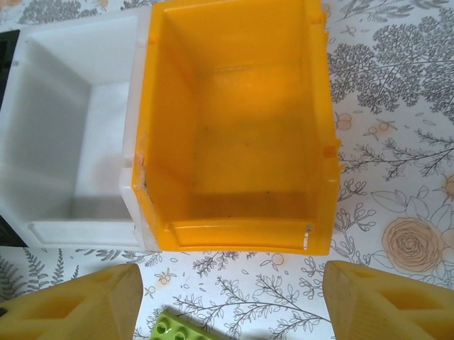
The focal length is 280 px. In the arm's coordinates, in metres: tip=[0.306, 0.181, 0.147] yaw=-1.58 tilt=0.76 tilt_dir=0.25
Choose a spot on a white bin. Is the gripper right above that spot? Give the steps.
White bin: at (71, 141)
Spot straight below the gripper: (270, 262)
Error right in the image: about -0.182 m
Error up in the image: about 0.113 m
Image right, in the arm's axes = (cos(yaw), sin(yaw)) = (cos(-1.58), sin(-1.58)) = (-0.009, -1.000)
Image up, in the arm's axes = (-sin(yaw), cos(yaw)) = (1.000, -0.009)
Move = error right * image right + error up * image up = -0.182 * (-0.009, -1.000) + 0.113 * (1.000, -0.009) = (0.115, 0.181) m
New position = tip + move = (0.306, 0.181) + (0.115, 0.181) = (0.421, 0.362) m
Length of the move = sqrt(0.115^2 + 0.181^2) = 0.214 m
Lined up (within 0.02 m)? 0.214 >= 0.02, so no
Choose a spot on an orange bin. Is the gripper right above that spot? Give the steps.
Orange bin: at (234, 236)
Spot straight below the gripper: (270, 262)
Error right in the image: about -0.020 m
Error up in the image: about 0.019 m
Image right, in the arm's axes = (cos(yaw), sin(yaw)) = (cos(-1.58), sin(-1.58)) = (-0.009, -1.000)
Image up, in the arm's axes = (-sin(yaw), cos(yaw)) = (1.000, -0.009)
Move = error right * image right + error up * image up = -0.020 * (-0.009, -1.000) + 0.019 * (1.000, -0.009) = (0.019, 0.020) m
New position = tip + move = (0.306, 0.181) + (0.019, 0.020) = (0.325, 0.201) m
Length of the move = sqrt(0.019^2 + 0.020^2) = 0.028 m
Lined up (within 0.02 m)? 0.028 >= 0.02, so no
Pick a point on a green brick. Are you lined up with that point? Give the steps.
Green brick: at (177, 329)
Spot straight below the gripper: (270, 262)
Error right in the image: about -0.073 m
Error up in the image: about -0.048 m
Image right, in the arm's axes = (cos(yaw), sin(yaw)) = (cos(-1.58), sin(-1.58)) = (-0.009, -1.000)
Image up, in the arm's axes = (-sin(yaw), cos(yaw)) = (1.000, -0.009)
Move = error right * image right + error up * image up = -0.073 * (-0.009, -1.000) + (-0.048) * (1.000, -0.009) = (-0.047, 0.073) m
New position = tip + move = (0.306, 0.181) + (-0.047, 0.073) = (0.259, 0.254) m
Length of the move = sqrt((-0.047)^2 + 0.073^2) = 0.087 m
Lined up (within 0.02 m)? 0.087 >= 0.02, so no
